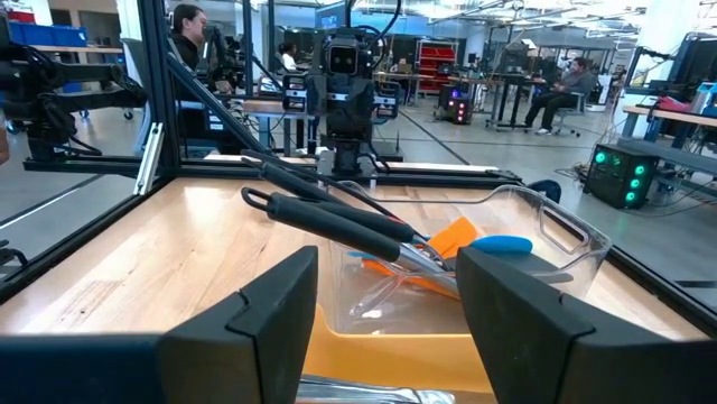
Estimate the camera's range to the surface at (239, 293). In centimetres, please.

7 centimetres

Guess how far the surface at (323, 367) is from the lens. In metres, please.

0.26 metres

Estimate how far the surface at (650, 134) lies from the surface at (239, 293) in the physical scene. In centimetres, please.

409 centimetres

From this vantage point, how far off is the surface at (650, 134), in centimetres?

317 centimetres

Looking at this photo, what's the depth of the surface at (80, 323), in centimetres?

33 centimetres

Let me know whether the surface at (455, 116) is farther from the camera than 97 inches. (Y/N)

Y

